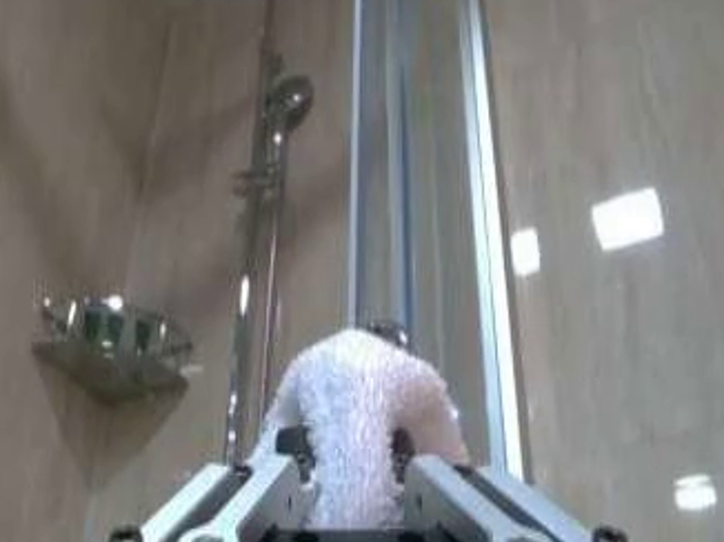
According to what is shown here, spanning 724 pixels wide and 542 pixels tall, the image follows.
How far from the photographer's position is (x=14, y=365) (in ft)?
3.857

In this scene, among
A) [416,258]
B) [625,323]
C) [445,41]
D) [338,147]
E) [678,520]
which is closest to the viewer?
[416,258]

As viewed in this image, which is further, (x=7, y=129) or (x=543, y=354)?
(x=7, y=129)

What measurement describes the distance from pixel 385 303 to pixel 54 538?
794 millimetres

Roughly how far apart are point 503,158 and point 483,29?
21.9cm

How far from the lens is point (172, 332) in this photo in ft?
4.229

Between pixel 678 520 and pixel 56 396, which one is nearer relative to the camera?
pixel 678 520

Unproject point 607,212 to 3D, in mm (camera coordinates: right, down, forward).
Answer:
(356, -67, 1077)

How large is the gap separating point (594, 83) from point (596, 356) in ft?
1.186

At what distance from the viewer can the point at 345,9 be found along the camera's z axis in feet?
4.896

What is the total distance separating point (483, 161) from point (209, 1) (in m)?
0.896

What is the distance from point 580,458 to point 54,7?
1.183 metres

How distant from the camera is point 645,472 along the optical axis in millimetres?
924

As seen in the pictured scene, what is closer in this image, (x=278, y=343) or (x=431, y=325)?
(x=431, y=325)

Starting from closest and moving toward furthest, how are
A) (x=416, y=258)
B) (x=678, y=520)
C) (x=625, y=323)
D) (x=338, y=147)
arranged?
(x=416, y=258), (x=678, y=520), (x=625, y=323), (x=338, y=147)

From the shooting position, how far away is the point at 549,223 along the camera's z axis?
1.111 m

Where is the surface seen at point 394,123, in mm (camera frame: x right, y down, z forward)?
(33, -124, 795)

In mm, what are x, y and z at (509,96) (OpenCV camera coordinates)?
(249, -226, 1240)

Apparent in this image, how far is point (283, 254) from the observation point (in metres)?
1.315

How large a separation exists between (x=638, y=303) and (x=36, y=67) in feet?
3.673

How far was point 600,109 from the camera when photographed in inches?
45.28

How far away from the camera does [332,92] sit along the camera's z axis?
141.0cm

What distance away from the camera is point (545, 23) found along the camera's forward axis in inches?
49.90
